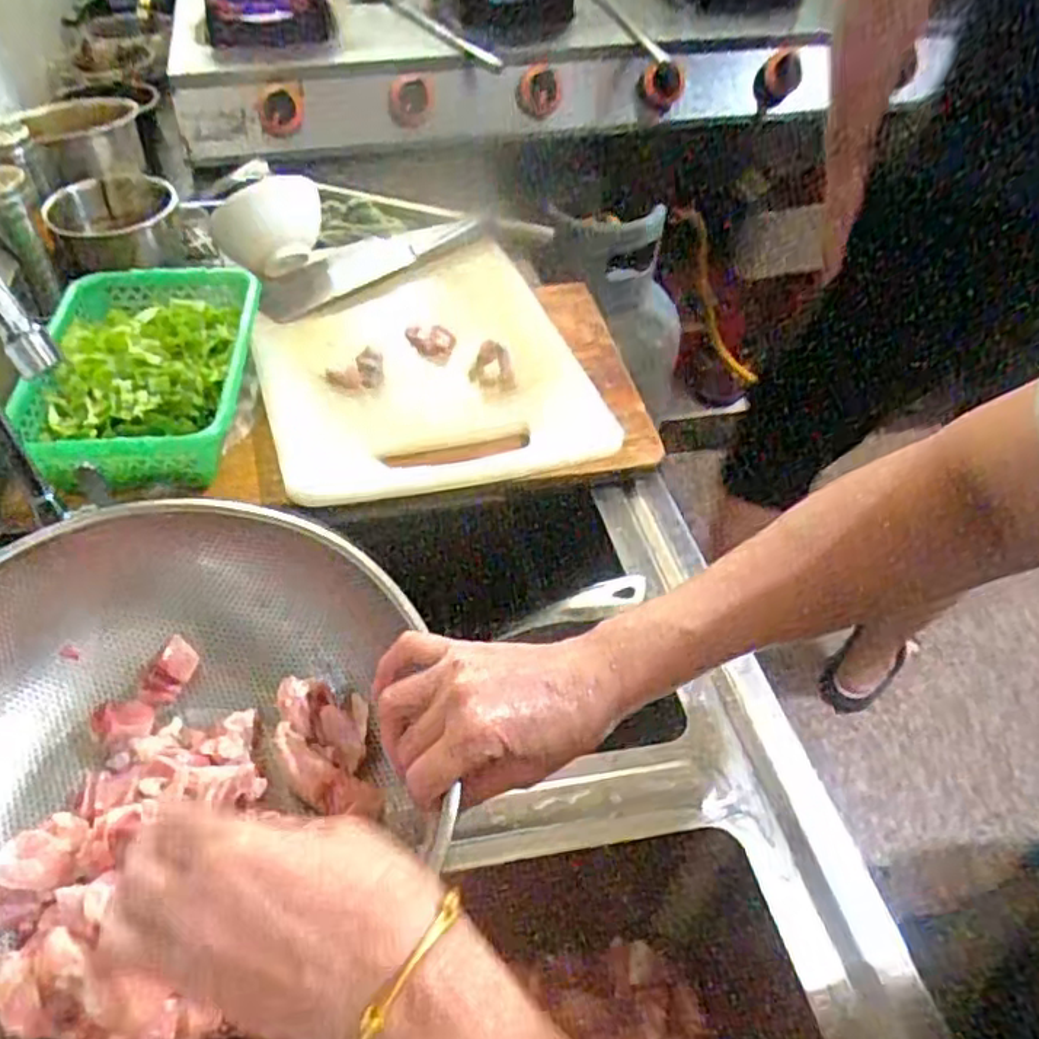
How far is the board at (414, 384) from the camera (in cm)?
79.2
